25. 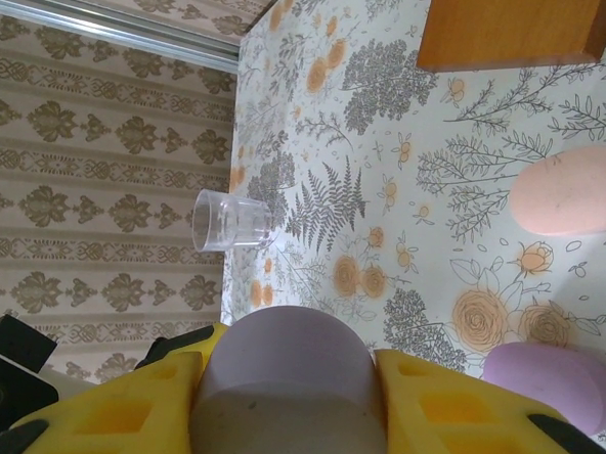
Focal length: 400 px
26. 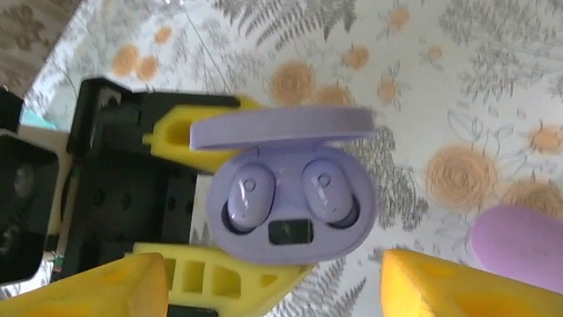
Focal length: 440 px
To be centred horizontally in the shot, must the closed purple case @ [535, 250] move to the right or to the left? left
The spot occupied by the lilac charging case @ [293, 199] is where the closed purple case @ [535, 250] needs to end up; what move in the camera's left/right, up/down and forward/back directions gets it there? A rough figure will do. 13 cm left, then 4 cm up, then 7 cm back
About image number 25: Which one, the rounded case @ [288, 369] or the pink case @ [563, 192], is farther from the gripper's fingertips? the pink case
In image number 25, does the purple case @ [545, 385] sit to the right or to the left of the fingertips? right
